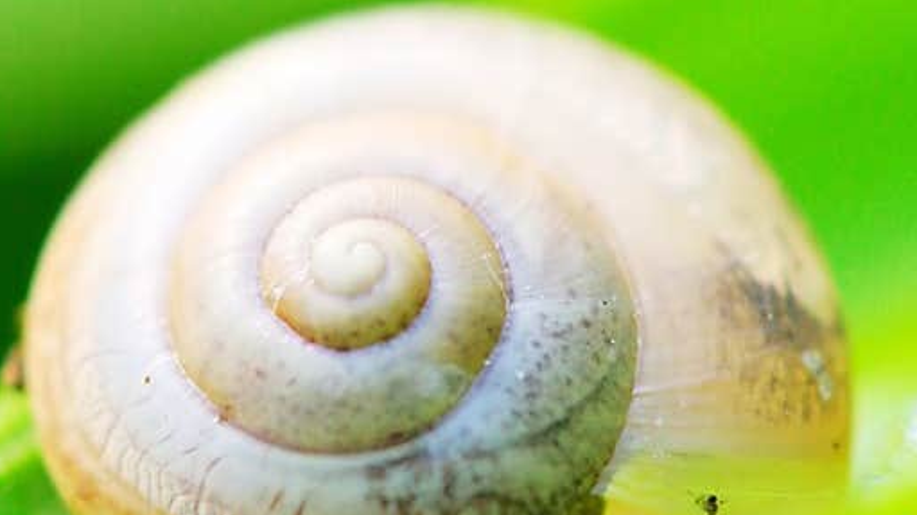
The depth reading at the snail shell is 44 millimeters.
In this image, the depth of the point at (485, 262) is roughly 45 millimeters.
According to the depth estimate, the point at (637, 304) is 46 millimeters from the camera.
